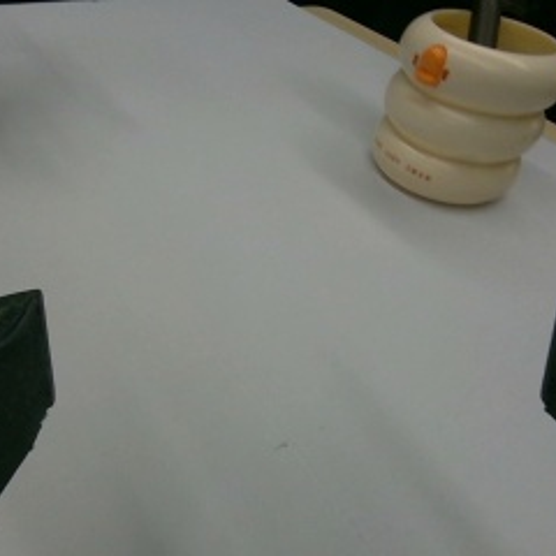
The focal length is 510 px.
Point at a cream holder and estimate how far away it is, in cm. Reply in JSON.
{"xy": [471, 91], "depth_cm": 28.2}
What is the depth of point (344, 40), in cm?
56.1
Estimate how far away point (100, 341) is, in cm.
22.5
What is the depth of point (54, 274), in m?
0.251
